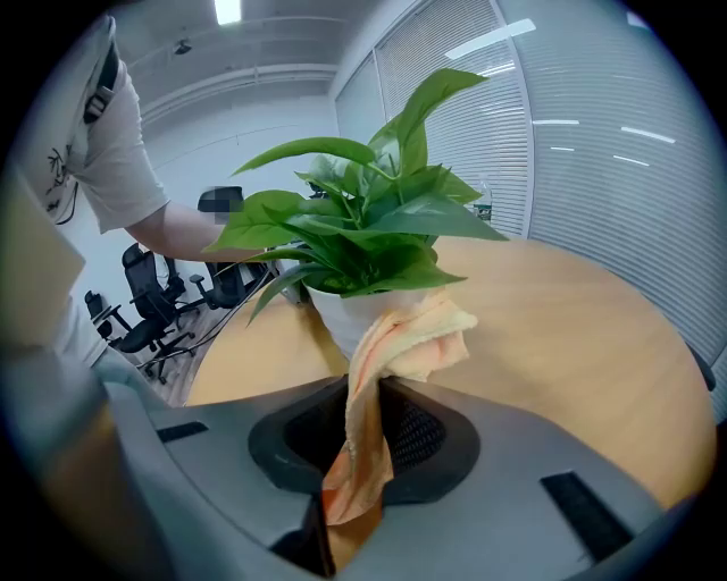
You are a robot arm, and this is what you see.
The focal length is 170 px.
Work out how far pixel (287,190) is from the camera's viewpoint.
2.057 metres
Does the camera see pixel (270,311) at a greater distance than the pot at (342,321)? Yes or no?
Yes
Which is closest to the camera between pixel (517,207) and pixel (486,204)?
Pixel (486,204)
How far is it from pixel (270,311) over to the pot at (342,321)?
0.222 metres
What distance is pixel (479,207) from the camera at?
0.503 metres
